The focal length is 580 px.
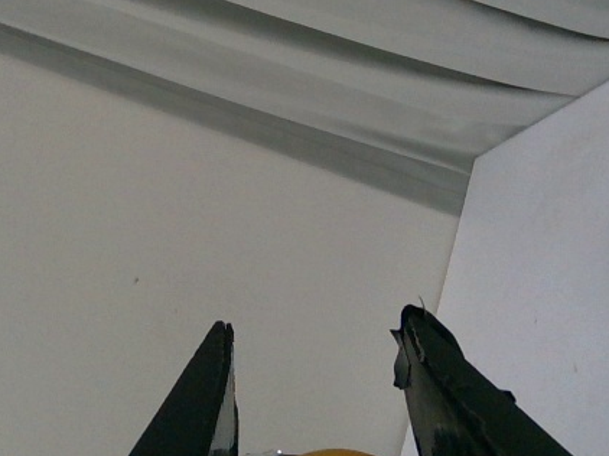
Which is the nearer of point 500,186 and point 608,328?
point 608,328

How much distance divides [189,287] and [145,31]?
1.145 feet

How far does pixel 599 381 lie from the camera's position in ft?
1.624

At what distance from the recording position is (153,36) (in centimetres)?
67.5

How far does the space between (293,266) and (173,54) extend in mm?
334

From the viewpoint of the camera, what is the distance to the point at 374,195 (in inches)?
33.68

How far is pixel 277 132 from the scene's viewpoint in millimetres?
839

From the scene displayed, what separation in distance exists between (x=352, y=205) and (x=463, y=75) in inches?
10.67

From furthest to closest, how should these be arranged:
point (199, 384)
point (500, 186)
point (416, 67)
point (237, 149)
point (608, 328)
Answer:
point (237, 149), point (500, 186), point (416, 67), point (608, 328), point (199, 384)

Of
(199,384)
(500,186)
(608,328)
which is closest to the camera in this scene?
(199,384)

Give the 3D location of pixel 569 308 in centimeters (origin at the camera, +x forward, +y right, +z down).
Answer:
(56.3, 24.5, 7.4)

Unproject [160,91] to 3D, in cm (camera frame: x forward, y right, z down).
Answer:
(81.5, -21.0, -19.9)

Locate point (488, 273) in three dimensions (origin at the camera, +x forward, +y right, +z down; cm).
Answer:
(73.7, 22.5, 5.5)

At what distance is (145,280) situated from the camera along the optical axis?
790 millimetres

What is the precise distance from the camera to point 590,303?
0.536m

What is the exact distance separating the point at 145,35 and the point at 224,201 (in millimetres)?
255

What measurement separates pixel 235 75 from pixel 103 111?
211mm

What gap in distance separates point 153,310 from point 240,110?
0.314m

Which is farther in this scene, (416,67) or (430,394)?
(416,67)

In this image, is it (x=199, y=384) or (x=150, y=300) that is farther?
(x=150, y=300)

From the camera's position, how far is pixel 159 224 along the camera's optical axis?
2.624 feet

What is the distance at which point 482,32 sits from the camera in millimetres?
542

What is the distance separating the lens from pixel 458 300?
2.609 ft
